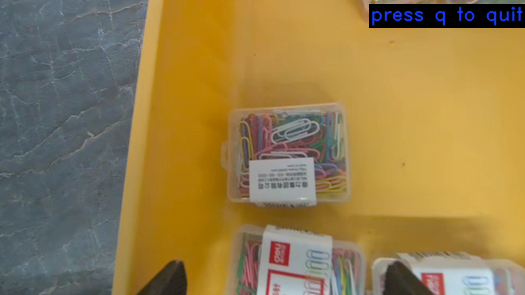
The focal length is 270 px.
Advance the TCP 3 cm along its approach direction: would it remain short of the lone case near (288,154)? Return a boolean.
True
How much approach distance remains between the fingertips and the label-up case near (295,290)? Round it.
About 2 cm.
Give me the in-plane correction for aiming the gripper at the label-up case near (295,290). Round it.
Right: 0 cm / down: 4 cm.
